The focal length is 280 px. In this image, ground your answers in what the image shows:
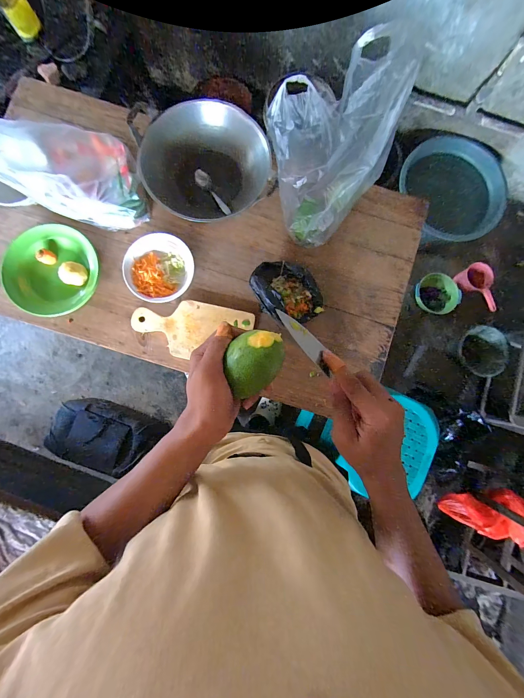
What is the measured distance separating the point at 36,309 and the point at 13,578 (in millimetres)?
603

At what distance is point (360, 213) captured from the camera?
2.350 feet

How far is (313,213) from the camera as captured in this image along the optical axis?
62.9 cm

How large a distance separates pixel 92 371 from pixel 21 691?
4.808 feet

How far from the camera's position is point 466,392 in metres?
1.284

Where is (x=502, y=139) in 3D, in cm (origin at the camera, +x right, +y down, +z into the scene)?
(104.4, -91.1, 122.6)

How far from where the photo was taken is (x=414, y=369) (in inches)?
56.43

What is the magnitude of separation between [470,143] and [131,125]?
1.482 metres

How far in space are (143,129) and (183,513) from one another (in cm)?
75.0

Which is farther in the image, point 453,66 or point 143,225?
point 453,66

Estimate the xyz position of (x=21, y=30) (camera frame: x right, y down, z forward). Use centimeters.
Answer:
(-86.4, -114.4, 101.3)

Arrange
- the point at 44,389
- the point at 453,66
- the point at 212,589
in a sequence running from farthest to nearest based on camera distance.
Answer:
the point at 44,389
the point at 453,66
the point at 212,589

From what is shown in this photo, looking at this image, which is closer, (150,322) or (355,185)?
(355,185)

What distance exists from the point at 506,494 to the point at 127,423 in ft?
5.476

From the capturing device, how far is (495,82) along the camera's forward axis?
110.7 cm

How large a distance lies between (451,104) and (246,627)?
1.795 meters

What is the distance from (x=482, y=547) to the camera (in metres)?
1.283

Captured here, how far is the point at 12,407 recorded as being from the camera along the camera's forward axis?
138.3 cm

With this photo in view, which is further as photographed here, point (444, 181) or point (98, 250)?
point (444, 181)

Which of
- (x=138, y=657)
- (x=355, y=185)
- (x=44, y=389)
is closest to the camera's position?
(x=138, y=657)

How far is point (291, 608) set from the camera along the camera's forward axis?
0.176m

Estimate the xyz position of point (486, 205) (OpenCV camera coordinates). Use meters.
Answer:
(1.094, -0.700, 1.377)

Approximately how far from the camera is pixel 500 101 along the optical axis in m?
1.154
